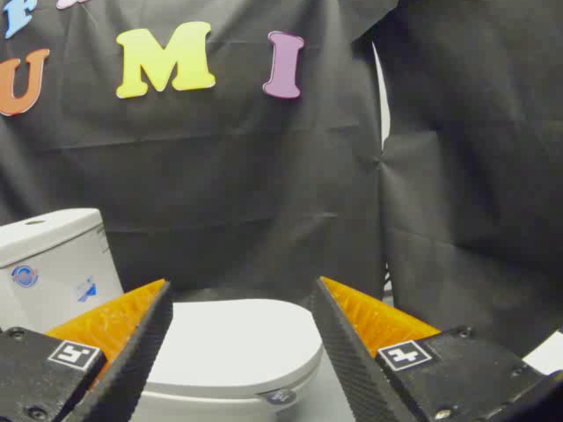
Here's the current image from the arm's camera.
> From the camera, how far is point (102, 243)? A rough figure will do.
around 600 mm
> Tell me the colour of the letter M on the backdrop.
The letter M is yellow.
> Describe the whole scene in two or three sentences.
A white toilet with its lid closed stands in front of a dark fabric-like backdrop. Several colourful cut-out letters are fixed along the upper part of the backdrop. The two fingers of a gripper reach into the view from the bottom corners.
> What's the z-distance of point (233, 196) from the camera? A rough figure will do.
around 1110 mm
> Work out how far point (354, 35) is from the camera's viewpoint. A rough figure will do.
around 859 mm
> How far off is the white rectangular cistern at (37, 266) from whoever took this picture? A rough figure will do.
around 340 mm
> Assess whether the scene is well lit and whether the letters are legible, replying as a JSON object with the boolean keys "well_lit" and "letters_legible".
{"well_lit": true, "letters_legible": true}
